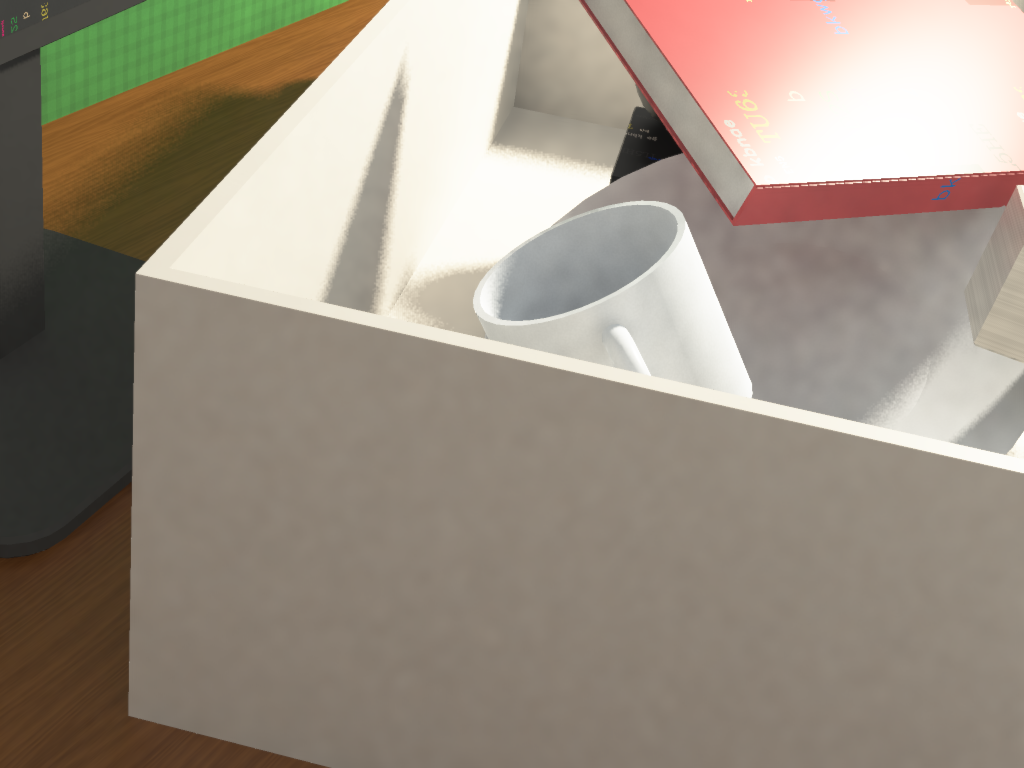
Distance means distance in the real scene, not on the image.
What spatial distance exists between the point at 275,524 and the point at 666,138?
0.41 meters

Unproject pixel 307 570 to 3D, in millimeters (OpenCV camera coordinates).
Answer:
(-63, 58, 513)

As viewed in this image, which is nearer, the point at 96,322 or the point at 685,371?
the point at 685,371

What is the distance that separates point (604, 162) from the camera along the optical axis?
1.00 metres

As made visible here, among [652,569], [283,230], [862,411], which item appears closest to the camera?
[652,569]

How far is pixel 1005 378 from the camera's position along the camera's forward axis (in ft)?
2.27

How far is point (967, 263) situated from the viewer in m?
0.74

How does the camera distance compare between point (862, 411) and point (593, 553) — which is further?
point (862, 411)

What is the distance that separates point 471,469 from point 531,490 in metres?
0.02

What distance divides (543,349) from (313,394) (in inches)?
5.53

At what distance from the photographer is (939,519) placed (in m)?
0.46

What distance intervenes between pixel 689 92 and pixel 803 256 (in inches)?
5.41

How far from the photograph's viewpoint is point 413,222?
2.692 ft

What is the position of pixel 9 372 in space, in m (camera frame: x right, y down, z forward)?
(-0.215, -0.005, 0.711)

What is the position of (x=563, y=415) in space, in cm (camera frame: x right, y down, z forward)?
(1.4, 0.9, 46.6)

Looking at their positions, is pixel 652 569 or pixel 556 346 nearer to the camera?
pixel 652 569

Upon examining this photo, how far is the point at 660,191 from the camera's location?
2.659 ft

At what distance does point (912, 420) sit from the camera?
2.303ft

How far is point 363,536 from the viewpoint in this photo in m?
0.50

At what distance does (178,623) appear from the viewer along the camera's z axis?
0.54 m

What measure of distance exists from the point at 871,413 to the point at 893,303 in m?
0.07

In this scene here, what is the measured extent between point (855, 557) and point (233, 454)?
0.18 m

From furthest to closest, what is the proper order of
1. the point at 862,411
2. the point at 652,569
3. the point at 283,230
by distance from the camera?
the point at 862,411 > the point at 283,230 > the point at 652,569
